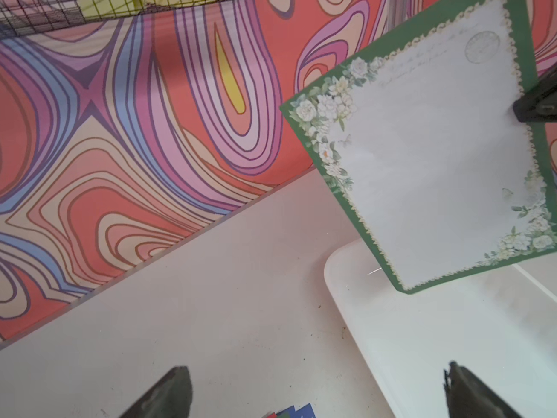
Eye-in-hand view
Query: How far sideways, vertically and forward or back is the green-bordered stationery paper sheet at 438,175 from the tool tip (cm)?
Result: 10.6 cm right, then 1.0 cm up, then 17.6 cm forward
